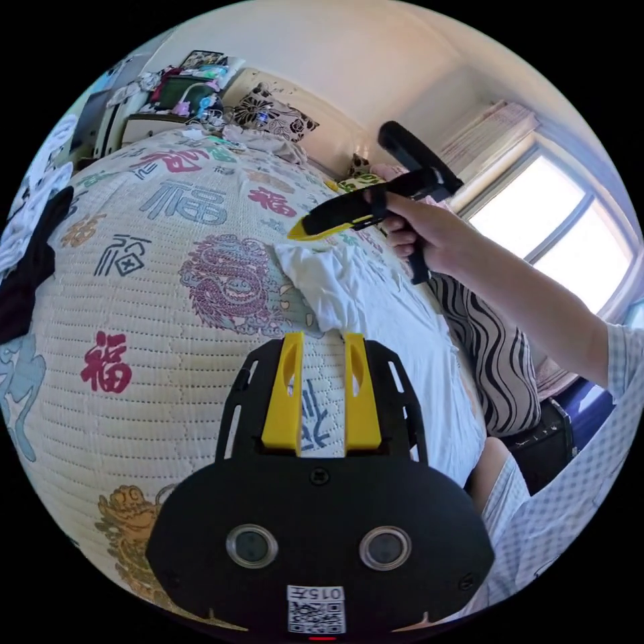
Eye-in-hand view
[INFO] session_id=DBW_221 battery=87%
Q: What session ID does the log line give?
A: DBW_221
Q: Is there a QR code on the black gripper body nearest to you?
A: Yes, there is a QR code label on it.
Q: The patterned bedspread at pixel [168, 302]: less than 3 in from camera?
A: No
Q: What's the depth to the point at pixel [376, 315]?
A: The point at pixel [376, 315] has a depth from the camera of 15.6 in.
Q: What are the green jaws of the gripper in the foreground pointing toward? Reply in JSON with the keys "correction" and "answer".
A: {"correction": "The jaws are yellow, not green.", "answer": "They point toward the white cloth on the bed."}
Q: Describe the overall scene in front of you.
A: A bed with a pale quilted cover printed with colorful Chinese characters and dragons fills much of the view, with white cloth lying on it. A person in a checked top holds a black and yellow hand-held gripper over the bed, and a second gripper is in the foreground. Bright light comes through a window on the right, and assorted items are piled up beyond the bed.
